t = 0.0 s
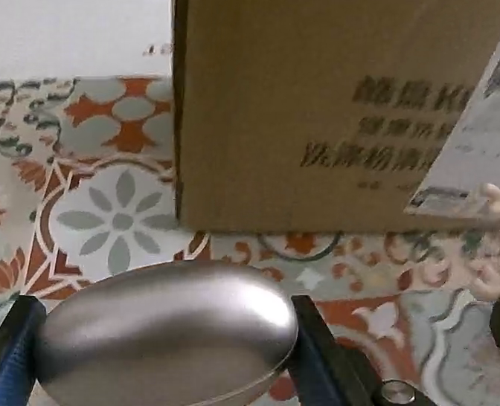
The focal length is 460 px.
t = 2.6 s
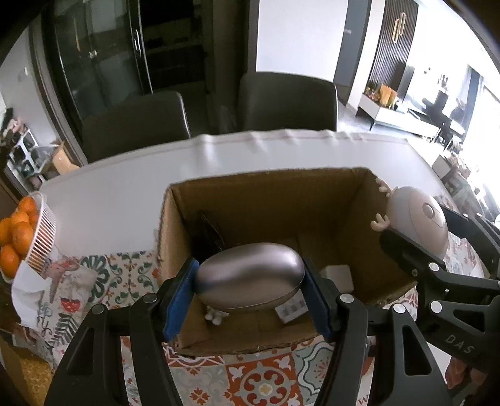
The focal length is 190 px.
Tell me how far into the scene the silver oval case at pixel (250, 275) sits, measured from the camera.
Roughly 3.7 inches
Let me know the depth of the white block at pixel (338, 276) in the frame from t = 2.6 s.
Roughly 10.1 inches
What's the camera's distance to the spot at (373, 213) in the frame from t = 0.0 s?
Roughly 8.9 inches
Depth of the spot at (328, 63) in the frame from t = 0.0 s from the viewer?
Roughly 6.2 inches
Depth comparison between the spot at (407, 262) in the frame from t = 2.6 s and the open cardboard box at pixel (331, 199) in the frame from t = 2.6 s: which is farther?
The open cardboard box at pixel (331, 199) in the frame from t = 2.6 s
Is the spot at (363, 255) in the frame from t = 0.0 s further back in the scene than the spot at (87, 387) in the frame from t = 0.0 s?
Yep
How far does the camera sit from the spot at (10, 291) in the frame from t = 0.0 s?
Roughly 7.7 inches
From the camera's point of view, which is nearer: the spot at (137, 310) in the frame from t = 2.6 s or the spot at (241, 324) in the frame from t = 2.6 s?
The spot at (137, 310) in the frame from t = 2.6 s
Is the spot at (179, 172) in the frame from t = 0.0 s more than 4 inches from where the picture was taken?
Yep
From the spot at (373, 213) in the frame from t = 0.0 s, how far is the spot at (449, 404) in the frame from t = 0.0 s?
Roughly 4.0 inches
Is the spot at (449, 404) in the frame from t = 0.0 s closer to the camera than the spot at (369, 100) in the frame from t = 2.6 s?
Yep
